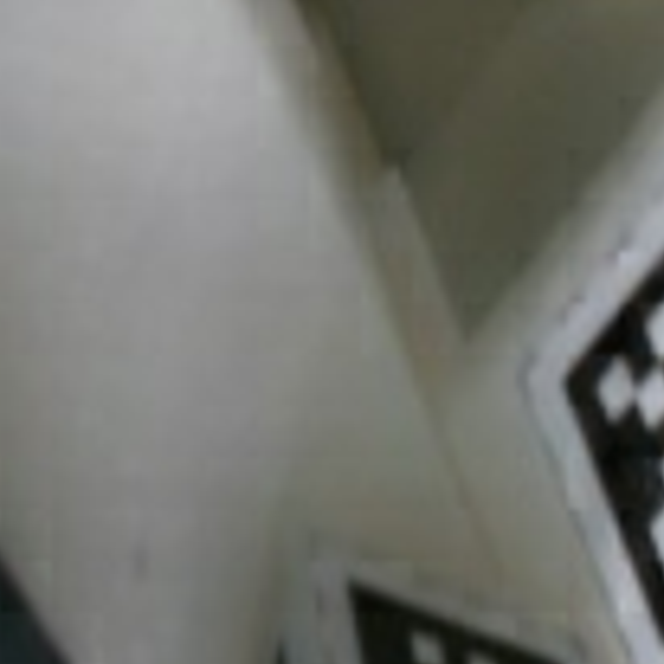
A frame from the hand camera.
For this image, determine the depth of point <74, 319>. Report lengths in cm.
7.7

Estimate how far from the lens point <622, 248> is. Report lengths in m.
0.084

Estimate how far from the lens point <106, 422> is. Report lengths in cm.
8.0

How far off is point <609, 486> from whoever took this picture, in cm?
8.7

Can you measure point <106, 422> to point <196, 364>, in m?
0.007

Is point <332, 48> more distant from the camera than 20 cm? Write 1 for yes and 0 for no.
0

